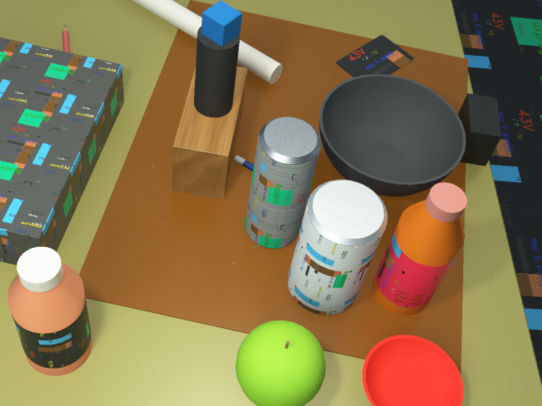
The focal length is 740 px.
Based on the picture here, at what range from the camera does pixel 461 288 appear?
70.6 centimetres

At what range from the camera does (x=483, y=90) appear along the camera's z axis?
1833 mm

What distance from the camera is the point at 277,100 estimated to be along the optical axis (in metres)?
0.828

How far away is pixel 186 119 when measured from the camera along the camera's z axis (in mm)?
703

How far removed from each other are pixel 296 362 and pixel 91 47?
46.6 cm

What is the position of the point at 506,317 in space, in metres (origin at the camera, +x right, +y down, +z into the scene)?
(0.221, 0.108, 0.694)

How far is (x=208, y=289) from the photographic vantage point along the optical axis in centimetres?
67.2

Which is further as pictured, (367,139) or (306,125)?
(367,139)

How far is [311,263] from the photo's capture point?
61.4 centimetres

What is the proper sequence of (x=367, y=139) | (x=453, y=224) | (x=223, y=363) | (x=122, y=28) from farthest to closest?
(x=122, y=28) > (x=367, y=139) > (x=223, y=363) > (x=453, y=224)

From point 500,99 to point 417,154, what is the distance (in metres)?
1.125

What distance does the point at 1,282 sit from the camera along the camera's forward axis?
653 millimetres

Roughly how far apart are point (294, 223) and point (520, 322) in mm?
232

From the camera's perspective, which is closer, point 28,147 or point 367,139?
point 28,147

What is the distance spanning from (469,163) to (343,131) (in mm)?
143

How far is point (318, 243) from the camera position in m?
0.589

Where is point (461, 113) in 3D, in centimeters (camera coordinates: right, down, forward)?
(20.9, -9.8, 81.0)

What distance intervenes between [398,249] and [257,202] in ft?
0.428

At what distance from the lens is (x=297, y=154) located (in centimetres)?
60.5

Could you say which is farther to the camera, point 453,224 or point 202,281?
point 202,281

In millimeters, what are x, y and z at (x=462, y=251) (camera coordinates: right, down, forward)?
(190, 48, 732)

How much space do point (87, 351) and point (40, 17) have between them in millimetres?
440

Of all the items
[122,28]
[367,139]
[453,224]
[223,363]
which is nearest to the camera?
[453,224]
